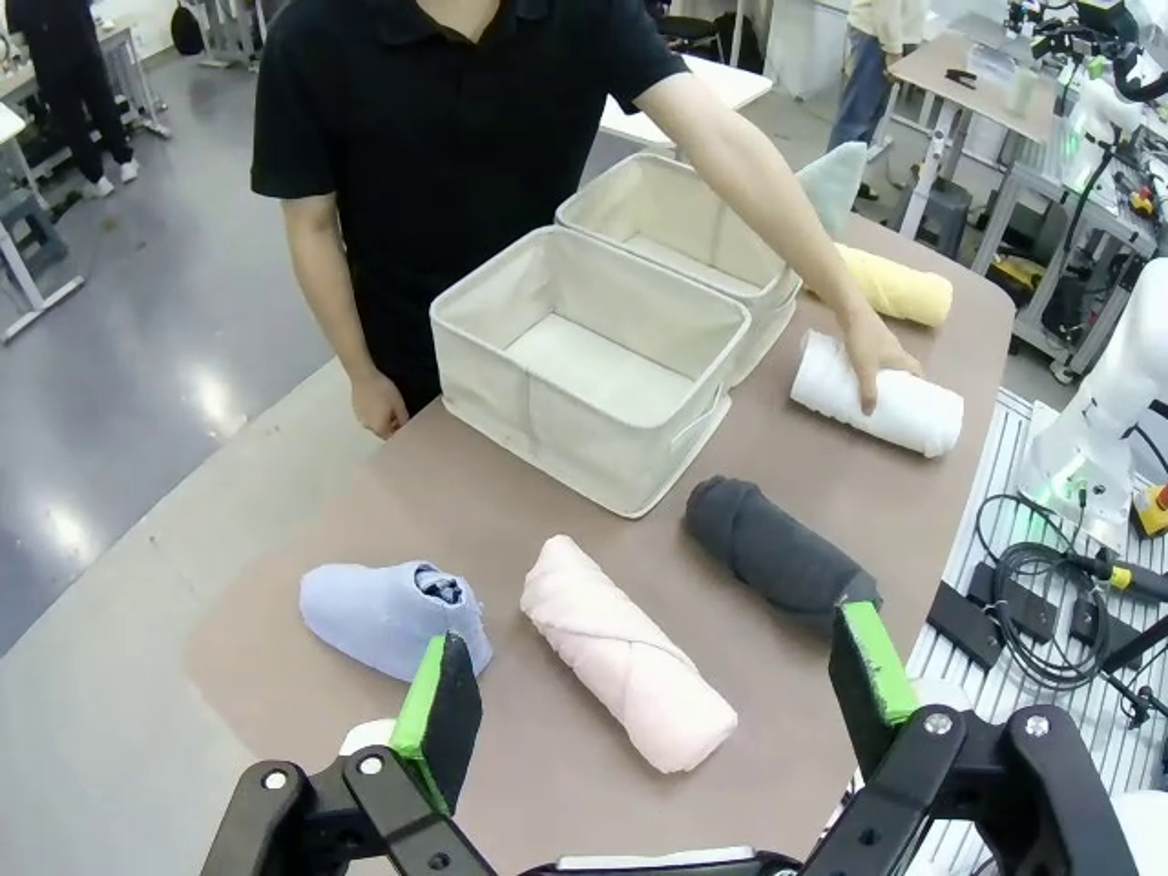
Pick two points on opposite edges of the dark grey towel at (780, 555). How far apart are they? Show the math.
Actual span ≈ 7.3 cm
Opposite edges: (755, 589), (803, 527)
Apparent span = √((803 − 755)² + (589 − 527)²) = 78 px
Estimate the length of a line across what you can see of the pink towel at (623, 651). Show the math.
Actual span ≈ 7.5 cm
Opposite edges: (586, 685), (654, 625)
Apparent span = √((654 − 586)² + (685 − 625)²) = 91 px
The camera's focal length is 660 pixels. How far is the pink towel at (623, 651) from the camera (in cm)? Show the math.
Depth = focal length × actual span / apparent span = 660 × 7.5 / 91 = 54.4 cm
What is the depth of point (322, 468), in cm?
174.3
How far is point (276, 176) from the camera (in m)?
0.664
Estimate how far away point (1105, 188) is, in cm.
171.9
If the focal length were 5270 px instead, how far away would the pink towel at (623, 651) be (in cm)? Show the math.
Depth = focal length × actual span / apparent span = 5270 × 7.5 / 91 = 434.3 cm
